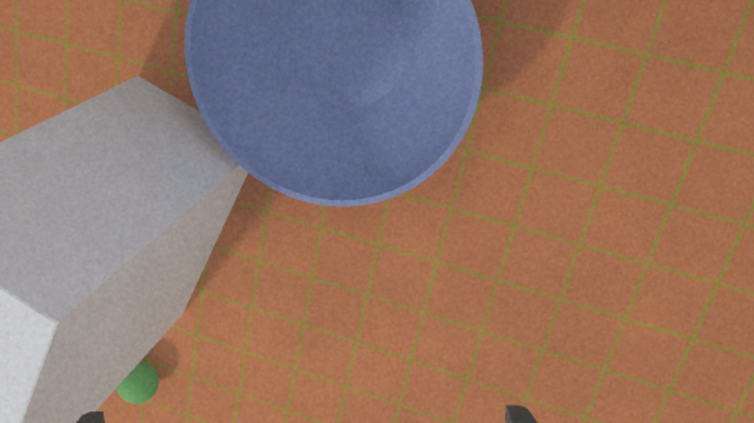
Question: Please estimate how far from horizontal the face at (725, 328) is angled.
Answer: 0 deg

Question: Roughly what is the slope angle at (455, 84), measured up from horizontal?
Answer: 46 deg

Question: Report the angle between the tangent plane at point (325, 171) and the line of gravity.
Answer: 44 deg

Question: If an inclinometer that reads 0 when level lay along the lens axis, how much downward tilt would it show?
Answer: 63 deg

